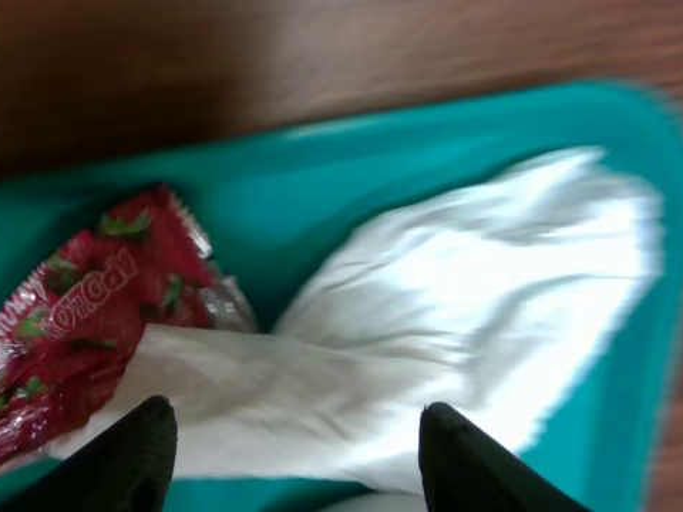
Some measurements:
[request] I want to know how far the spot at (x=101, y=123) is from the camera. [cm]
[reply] 11.8 centimeters
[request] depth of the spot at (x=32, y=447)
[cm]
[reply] 12.2 centimeters
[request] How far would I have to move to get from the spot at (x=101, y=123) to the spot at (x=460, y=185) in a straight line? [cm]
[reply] 10.4 centimeters
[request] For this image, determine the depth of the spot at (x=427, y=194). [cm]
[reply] 14.3 centimeters
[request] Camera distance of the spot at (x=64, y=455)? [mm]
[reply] 124 millimeters
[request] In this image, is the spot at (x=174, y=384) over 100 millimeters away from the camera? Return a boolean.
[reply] true
